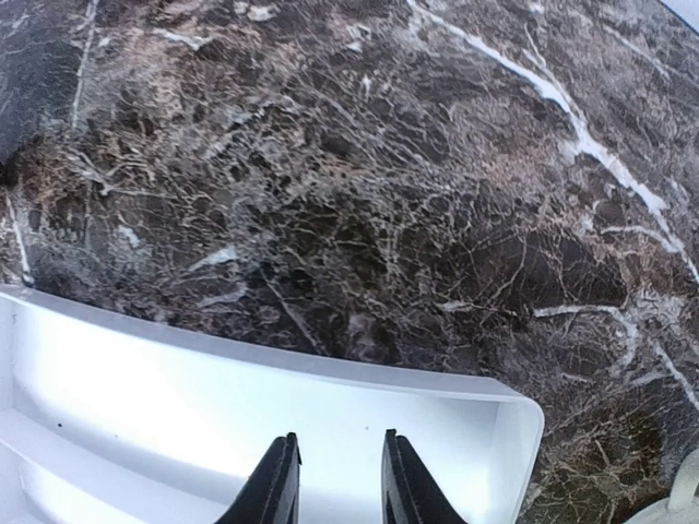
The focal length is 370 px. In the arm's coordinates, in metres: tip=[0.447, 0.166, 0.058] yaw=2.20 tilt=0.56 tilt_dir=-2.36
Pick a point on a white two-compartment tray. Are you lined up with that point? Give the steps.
White two-compartment tray: at (137, 420)
Where the gripper would land: (352, 409)
Error right in the picture ≈ -0.100 m
Error up in the picture ≈ -0.015 m
Picture right, in the arm's axes = (cos(yaw), sin(yaw)) = (cos(2.20), sin(2.20)) = (-0.589, 0.808)
Picture up, in the arm's axes = (-sin(yaw), cos(yaw)) = (-0.808, -0.589)
Move = error right · picture right + error up · picture up = -0.100 · (-0.589, 0.808) + (-0.015) · (-0.808, -0.589) = (0.071, -0.072) m
New position = tip + move = (0.447, 0.166) + (0.071, -0.072) = (0.518, 0.094) m
Length of the move = √(0.071² + (-0.072)²) = 0.101 m
Lined up (within 0.02 m)? 0.101 ≥ 0.02, so no
